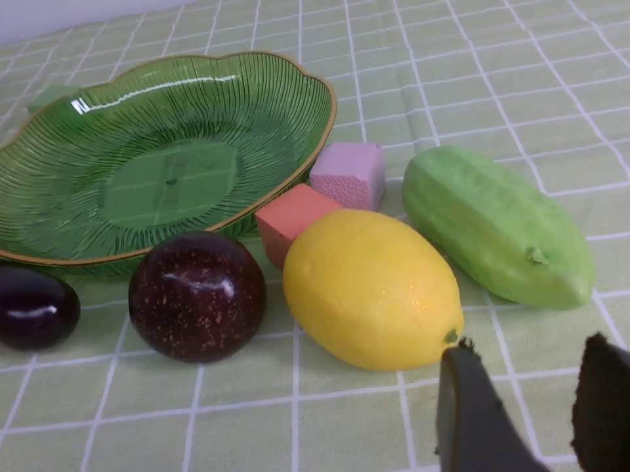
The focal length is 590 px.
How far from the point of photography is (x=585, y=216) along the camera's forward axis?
1.123ft

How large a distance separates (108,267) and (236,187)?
0.389 feet

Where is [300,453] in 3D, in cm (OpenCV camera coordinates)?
(-0.6, 9.5, 25.7)

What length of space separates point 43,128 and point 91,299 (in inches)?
6.70

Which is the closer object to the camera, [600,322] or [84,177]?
[600,322]

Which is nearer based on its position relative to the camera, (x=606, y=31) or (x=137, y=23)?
(x=606, y=31)

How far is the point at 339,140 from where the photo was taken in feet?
1.48

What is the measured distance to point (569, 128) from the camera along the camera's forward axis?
1.348 ft

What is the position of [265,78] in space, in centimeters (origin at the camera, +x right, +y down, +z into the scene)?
(-3.9, -12.5, 47.4)

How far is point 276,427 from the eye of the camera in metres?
0.27

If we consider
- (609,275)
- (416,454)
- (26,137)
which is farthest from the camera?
(26,137)

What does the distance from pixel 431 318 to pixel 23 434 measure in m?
0.20

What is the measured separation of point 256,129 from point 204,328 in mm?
229

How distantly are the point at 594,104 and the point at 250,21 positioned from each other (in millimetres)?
394

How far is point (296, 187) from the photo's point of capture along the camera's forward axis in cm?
34.6

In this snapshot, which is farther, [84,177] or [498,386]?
[84,177]

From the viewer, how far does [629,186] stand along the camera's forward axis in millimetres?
356

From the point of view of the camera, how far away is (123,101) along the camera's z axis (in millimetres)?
484

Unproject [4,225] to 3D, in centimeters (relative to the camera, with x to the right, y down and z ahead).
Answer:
(-20.2, -0.7, 38.3)

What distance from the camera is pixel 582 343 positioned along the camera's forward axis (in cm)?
27.8

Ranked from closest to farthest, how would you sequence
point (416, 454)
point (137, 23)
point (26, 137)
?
point (416, 454) → point (26, 137) → point (137, 23)

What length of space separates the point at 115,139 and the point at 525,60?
1.113 feet

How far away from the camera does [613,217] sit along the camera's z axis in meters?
0.34
